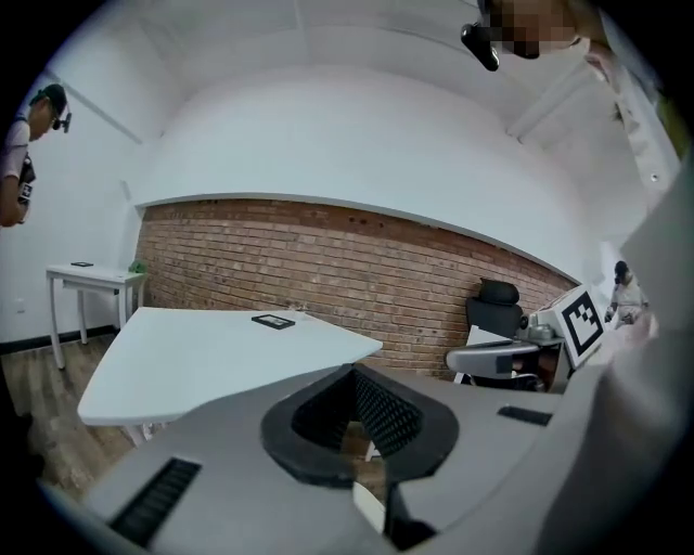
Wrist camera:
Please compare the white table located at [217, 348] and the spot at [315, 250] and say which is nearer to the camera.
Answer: white table located at [217, 348]
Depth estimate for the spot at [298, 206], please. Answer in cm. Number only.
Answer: 101.4
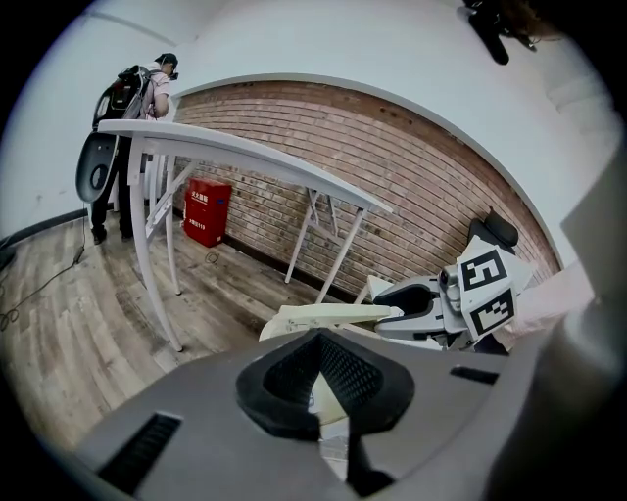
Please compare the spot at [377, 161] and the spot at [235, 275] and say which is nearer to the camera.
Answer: spot at [377, 161]
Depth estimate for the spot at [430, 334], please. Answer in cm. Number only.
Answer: 14.7
